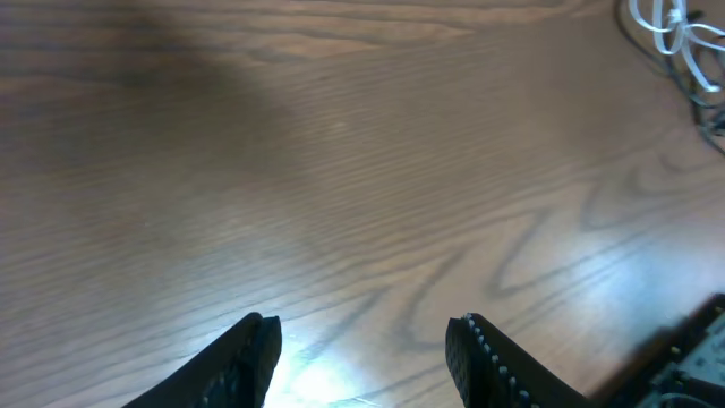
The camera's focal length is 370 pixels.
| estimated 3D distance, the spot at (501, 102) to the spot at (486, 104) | 1.9 centimetres |
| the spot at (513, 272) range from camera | 33.4 centimetres |
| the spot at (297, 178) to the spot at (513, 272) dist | 21.3 centimetres |
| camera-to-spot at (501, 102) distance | 34.5 centimetres |
